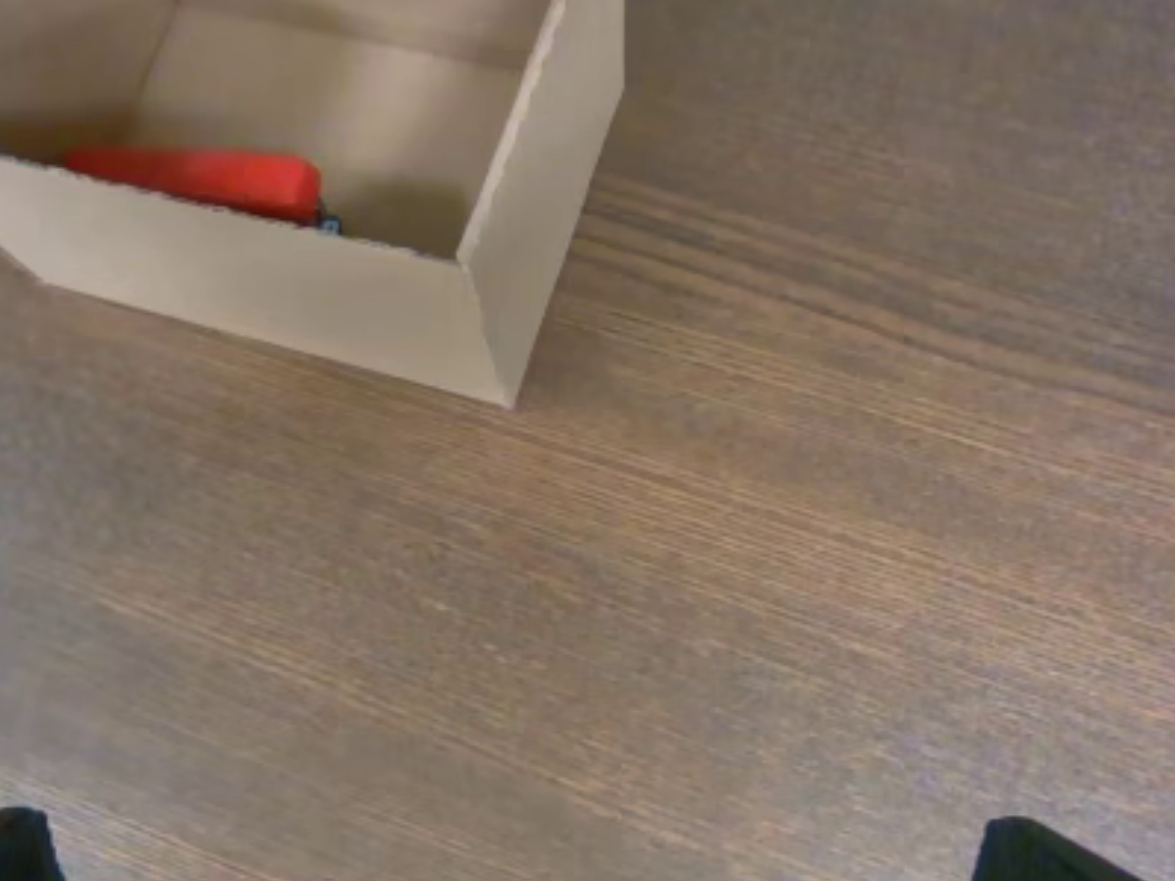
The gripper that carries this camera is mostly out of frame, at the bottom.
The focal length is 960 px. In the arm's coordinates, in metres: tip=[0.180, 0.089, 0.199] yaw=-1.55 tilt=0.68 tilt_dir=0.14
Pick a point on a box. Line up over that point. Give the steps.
Box: at (440, 83)
Going straight down, the gripper lands at: (587, 785)
Offset right in the picture ≈ -0.055 m
Offset up in the picture ≈ 0.258 m
Picture right, in the arm's axes = (cos(yaw), sin(yaw)) = (cos(-1.55), sin(-1.55)) = (0.021, -1.000)
Picture up, in the arm's axes = (-sin(yaw), cos(yaw)) = (1.000, 0.021)
Move = offset right × picture right + offset up × picture up = -0.055 × (0.021, -1.000) + 0.258 × (1.000, 0.021) = (0.257, 0.060) m
Goal = tip + move = (0.180, 0.089) + (0.257, 0.060) = (0.437, 0.149) m
Length of the move = √(0.257² + 0.060²) = 0.264 m
Lined up to begin with (within 0.02 m)? 0.264 ≥ 0.02, so no
